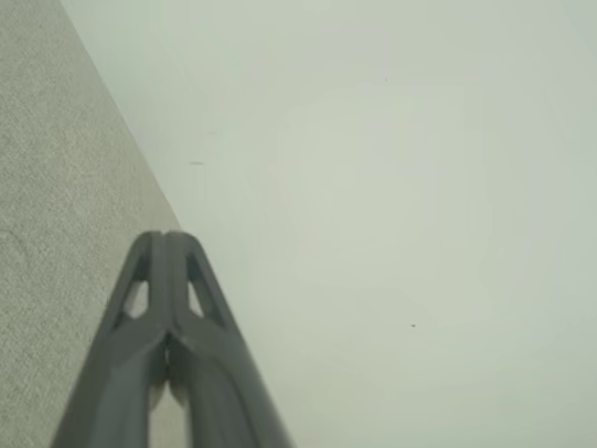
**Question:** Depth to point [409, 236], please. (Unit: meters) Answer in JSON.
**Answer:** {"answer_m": 0.785}

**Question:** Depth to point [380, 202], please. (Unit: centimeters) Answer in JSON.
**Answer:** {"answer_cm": 74.7}

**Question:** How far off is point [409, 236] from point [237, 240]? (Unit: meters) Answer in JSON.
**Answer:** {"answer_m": 0.229}

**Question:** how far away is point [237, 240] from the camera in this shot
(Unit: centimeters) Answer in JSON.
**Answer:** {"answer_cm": 74.5}

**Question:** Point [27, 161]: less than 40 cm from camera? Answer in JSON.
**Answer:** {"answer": true}

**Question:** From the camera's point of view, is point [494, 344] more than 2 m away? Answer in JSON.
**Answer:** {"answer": false}

